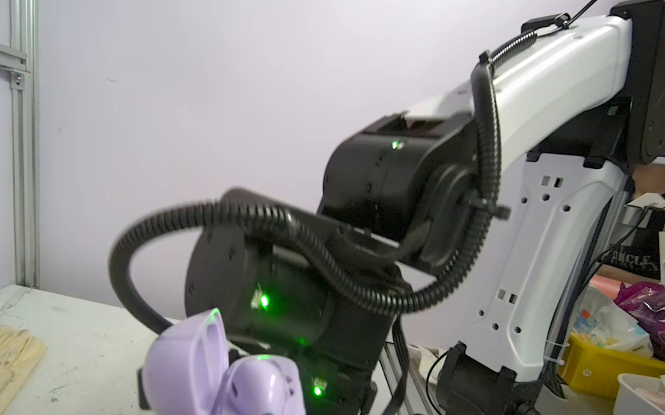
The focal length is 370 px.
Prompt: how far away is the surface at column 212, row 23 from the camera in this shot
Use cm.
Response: about 63.4 cm

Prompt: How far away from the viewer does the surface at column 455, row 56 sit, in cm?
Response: about 66.9 cm

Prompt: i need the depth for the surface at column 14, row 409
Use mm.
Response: about 337 mm

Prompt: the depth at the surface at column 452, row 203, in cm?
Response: about 19.5 cm

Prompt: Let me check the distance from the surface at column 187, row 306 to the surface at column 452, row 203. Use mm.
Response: about 144 mm

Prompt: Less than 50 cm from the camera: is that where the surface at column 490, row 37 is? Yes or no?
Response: no

